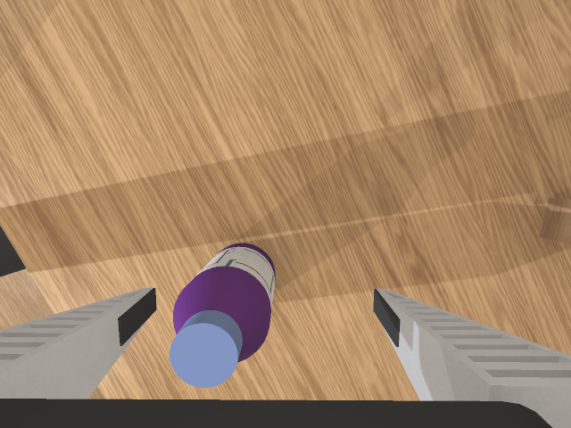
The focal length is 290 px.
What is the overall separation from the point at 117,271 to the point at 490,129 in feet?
1.050

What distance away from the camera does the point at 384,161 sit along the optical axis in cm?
23.0

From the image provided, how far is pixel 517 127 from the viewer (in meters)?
0.227

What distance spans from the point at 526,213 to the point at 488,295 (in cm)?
7.3

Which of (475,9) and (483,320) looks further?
(483,320)

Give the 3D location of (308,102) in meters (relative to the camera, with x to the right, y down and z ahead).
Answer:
(0.018, -0.086, 0.226)

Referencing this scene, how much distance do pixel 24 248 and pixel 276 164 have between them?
0.218 meters

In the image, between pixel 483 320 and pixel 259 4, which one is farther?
pixel 483 320

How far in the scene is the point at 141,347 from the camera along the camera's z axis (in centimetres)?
24.6

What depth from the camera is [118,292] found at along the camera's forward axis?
242 millimetres

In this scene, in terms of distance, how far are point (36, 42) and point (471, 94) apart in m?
0.337

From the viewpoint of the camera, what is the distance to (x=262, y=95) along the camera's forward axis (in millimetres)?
225

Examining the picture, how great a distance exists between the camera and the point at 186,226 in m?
0.236

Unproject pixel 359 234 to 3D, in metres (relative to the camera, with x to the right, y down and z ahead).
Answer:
(0.061, 0.017, 0.236)

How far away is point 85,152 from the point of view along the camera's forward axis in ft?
0.755

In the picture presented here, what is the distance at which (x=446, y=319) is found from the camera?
0.318 feet
